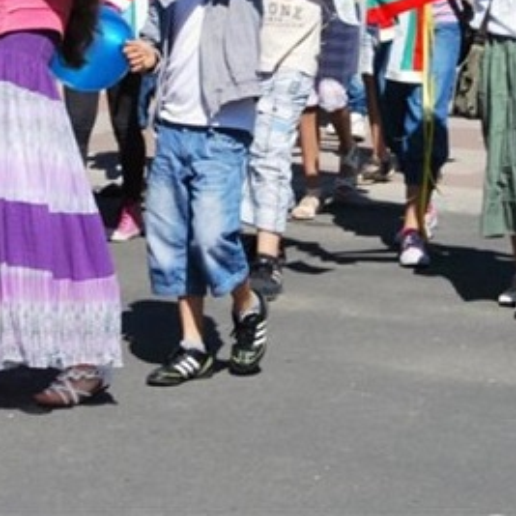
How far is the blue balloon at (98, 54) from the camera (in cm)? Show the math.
Endpoints: (125, 17), (64, 87)
Actual size: about 30.1 cm
Apparent size = sqrt((125 - 64)^2 + (87 - 17)^2) = 93 px
Focal length: about 2190 px
Distance from the camera = focal length * actual size / apparent size = 2190 * 30.1 / 93 = 708.8 cm
